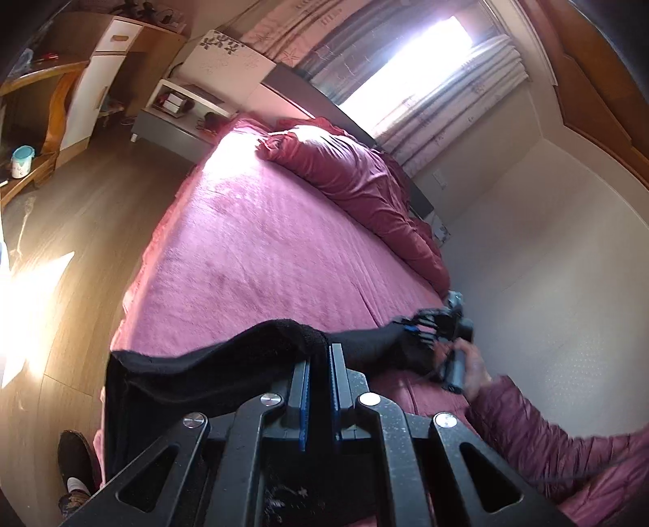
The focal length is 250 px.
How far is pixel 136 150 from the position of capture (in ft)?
3.42

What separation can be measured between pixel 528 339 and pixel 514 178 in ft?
6.03

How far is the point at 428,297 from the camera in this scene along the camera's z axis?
1.33 meters

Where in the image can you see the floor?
(81, 227)

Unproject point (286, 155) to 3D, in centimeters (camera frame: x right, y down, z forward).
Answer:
(-13.4, -53.3, 93.9)

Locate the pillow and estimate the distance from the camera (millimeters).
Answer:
[357,178], 1136 millimeters

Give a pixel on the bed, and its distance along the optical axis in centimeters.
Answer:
(260, 251), 50.3 centimeters

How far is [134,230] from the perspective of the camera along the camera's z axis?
80.7 cm

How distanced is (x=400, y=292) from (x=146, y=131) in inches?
64.06

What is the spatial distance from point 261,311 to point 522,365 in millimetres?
2237

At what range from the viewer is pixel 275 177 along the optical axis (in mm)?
834

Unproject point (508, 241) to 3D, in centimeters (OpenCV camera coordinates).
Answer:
(193.8, -42.6, 199.8)

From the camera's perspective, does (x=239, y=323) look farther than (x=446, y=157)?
No

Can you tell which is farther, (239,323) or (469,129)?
(469,129)

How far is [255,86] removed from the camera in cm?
120.9

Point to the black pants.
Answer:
(252, 357)

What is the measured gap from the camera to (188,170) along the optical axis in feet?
4.24

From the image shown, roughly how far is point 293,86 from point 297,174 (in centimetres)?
85.1

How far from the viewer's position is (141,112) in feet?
2.92

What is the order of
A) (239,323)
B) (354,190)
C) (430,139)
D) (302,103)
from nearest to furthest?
(239,323)
(354,190)
(302,103)
(430,139)

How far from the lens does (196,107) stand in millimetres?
1184
